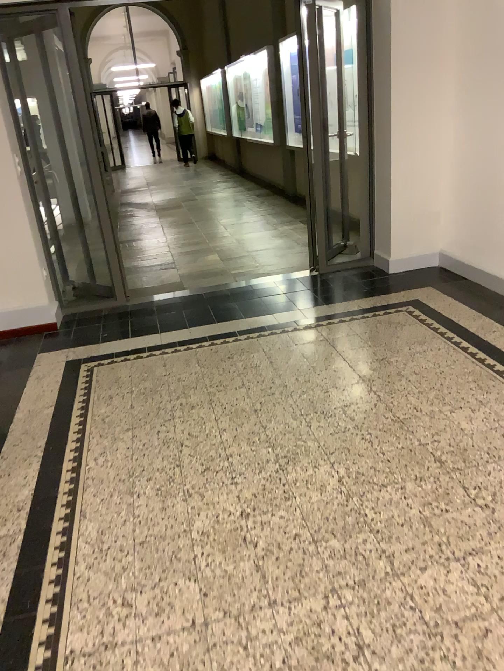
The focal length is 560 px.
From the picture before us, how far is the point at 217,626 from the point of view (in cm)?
161

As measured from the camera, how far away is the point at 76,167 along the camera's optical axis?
164 inches

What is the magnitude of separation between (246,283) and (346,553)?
3.13 metres

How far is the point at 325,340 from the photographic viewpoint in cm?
346

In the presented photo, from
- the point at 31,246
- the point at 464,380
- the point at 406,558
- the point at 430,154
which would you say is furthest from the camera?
the point at 430,154

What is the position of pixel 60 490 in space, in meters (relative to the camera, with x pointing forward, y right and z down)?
(2.29, -0.78, 0.67)

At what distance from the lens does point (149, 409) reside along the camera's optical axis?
2.89 m

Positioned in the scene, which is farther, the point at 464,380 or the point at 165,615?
the point at 464,380

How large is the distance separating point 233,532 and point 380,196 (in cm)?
325

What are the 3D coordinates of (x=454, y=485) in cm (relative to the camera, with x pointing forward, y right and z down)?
(208, 76, 59)

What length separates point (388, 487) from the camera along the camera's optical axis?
2.10 meters

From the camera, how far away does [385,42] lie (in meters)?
3.98

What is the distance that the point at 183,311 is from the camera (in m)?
4.22

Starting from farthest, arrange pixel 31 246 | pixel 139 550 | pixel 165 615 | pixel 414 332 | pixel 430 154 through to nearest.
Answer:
pixel 430 154, pixel 31 246, pixel 414 332, pixel 139 550, pixel 165 615

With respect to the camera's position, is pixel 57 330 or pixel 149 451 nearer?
pixel 149 451

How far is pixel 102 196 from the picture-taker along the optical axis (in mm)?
4188

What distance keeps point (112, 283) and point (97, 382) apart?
1448 mm

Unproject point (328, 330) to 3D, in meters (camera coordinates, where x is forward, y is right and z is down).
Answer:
(3.61, 0.50, 0.01)

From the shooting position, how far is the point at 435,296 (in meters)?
3.98

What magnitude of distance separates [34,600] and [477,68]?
392cm

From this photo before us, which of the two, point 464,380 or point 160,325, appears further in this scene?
point 160,325

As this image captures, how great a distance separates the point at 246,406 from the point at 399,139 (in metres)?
2.63

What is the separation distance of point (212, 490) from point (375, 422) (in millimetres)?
828
